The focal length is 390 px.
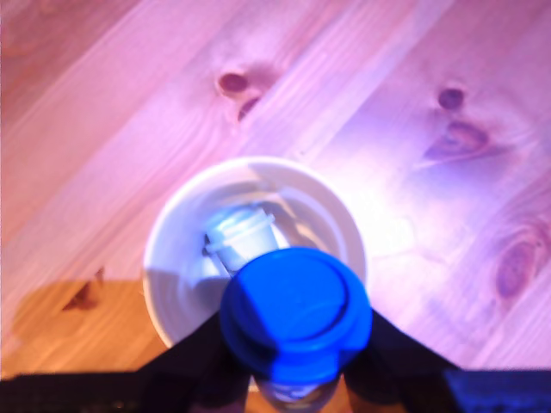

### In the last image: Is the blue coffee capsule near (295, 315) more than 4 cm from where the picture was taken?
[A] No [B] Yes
[B]

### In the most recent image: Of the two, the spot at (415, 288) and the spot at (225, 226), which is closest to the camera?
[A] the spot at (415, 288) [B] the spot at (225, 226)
[B]

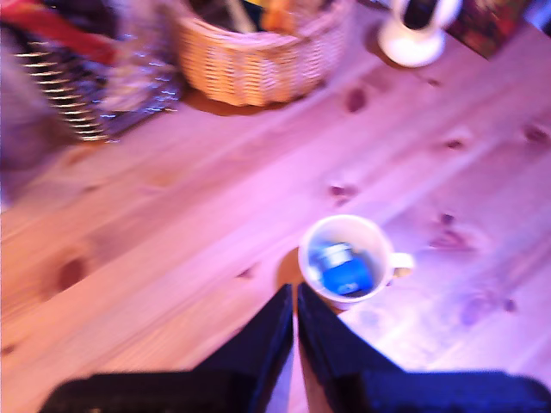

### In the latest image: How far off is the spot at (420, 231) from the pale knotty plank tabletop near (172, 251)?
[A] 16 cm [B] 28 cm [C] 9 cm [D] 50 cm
[B]

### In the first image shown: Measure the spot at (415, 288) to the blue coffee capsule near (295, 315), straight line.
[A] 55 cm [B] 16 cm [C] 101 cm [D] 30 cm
[B]

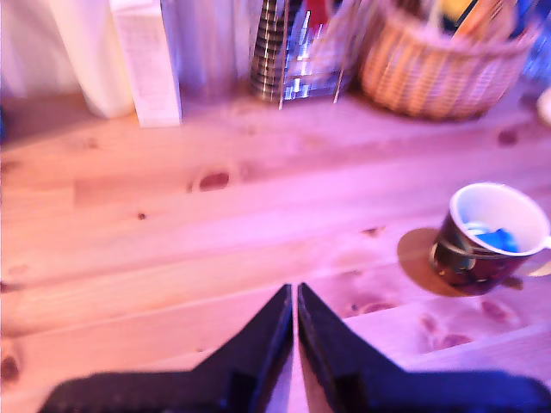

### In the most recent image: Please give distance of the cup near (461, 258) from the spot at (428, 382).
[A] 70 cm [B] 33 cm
[B]

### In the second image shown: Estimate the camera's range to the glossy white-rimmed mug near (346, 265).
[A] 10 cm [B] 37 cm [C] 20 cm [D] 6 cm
[B]

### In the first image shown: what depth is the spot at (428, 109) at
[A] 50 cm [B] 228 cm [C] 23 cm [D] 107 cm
[C]

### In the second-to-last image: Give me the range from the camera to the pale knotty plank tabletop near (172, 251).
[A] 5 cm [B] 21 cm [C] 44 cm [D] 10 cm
[C]

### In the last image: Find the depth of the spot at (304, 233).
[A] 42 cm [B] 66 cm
[A]

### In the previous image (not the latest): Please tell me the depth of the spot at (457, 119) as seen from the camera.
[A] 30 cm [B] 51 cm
[B]

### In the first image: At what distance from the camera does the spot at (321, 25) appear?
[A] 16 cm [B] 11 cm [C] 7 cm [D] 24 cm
[D]

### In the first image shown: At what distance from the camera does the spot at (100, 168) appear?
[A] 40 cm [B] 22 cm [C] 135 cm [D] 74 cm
[B]

